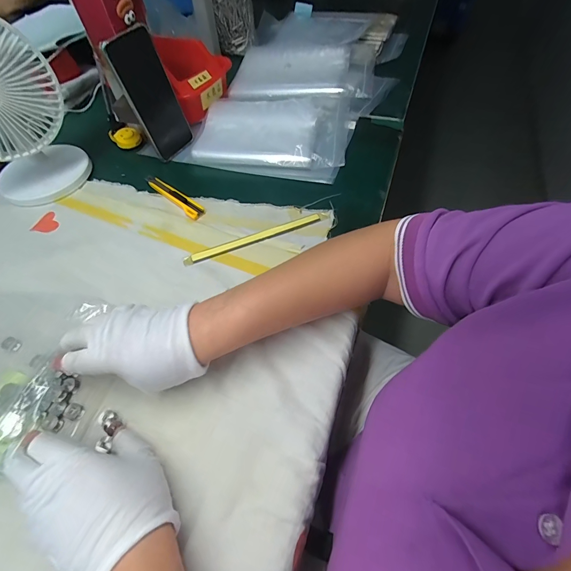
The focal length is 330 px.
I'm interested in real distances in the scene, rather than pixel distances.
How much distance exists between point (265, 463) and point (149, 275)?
25.3cm

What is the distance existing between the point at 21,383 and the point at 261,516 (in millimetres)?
276

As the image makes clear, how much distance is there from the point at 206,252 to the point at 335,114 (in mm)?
353

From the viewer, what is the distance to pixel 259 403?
1.025 ft

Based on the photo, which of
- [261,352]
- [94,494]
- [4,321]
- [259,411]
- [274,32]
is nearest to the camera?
[94,494]

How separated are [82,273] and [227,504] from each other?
1.030 ft

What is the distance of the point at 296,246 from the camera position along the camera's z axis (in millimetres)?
424

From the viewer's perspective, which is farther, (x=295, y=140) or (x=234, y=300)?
(x=295, y=140)

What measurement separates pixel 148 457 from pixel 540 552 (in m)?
0.26

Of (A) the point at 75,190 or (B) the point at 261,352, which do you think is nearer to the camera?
(B) the point at 261,352

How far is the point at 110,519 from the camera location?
0.22 meters

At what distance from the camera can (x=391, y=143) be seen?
545 millimetres

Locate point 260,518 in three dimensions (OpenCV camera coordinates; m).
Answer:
(-0.020, 0.185, 0.262)

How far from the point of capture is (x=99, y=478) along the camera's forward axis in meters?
0.23

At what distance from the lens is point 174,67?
639 millimetres

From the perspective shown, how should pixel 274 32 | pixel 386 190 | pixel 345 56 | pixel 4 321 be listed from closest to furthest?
pixel 4 321, pixel 386 190, pixel 345 56, pixel 274 32

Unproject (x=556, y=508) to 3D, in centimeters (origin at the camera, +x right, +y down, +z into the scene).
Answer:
(12.4, 10.1, 15.1)

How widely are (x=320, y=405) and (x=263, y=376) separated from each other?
62 millimetres

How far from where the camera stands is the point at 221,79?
0.61 m

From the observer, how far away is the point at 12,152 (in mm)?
452

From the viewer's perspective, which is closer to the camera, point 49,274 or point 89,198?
point 49,274

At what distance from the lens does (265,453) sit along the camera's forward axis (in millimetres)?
289

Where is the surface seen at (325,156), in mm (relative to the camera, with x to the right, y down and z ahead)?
(60, -194, 497)
